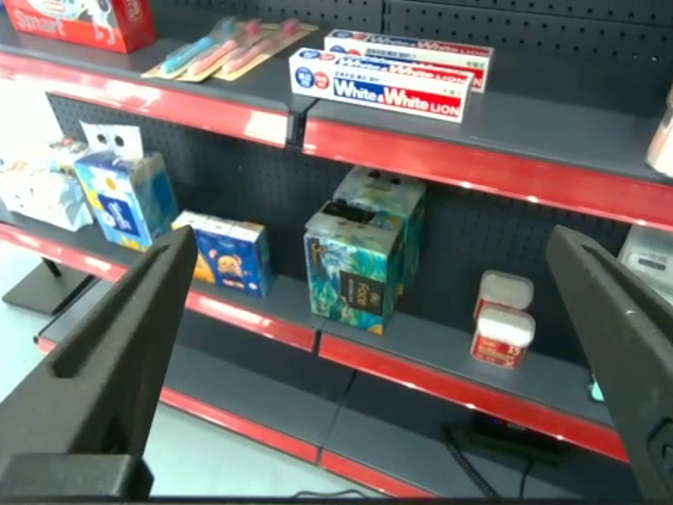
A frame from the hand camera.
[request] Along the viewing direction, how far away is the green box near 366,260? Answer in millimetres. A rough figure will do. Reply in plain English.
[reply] Somewhere near 659 millimeters.
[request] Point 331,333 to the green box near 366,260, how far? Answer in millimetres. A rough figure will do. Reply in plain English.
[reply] About 164 millimeters.
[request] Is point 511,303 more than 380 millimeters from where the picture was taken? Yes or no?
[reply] yes
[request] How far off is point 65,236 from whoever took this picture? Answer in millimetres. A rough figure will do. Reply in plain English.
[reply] Estimated at 904 millimeters.
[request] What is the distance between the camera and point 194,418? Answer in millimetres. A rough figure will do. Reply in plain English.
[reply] It's roughly 1071 millimeters from the lens.
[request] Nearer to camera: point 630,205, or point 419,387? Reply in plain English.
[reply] Point 630,205 is nearer the lens.
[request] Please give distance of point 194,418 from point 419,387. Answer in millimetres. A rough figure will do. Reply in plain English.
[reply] Roughly 604 millimeters.
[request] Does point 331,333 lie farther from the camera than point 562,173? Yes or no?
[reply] yes
